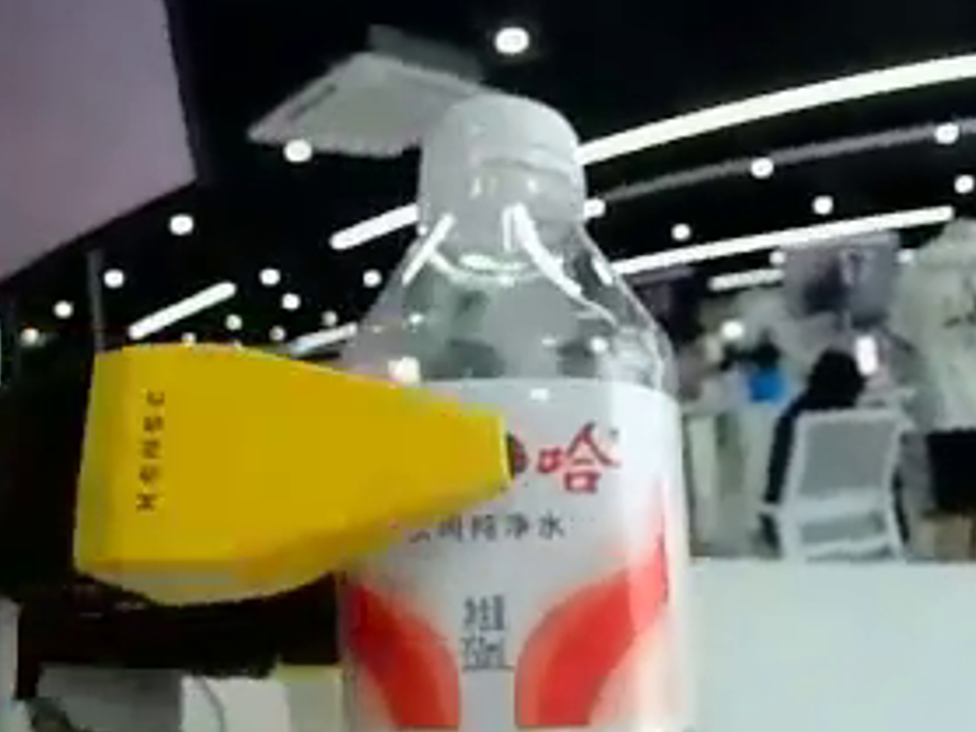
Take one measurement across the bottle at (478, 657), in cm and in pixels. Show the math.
Physical span ~ 4.4 cm
Edge pixels: (345, 663), (688, 649)
Span in the image = sqrt((688 - 345)**2 + (663 - 649)**2) = 343 px
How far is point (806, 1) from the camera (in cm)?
299.5
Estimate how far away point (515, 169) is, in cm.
11.0
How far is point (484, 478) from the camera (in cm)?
8.3
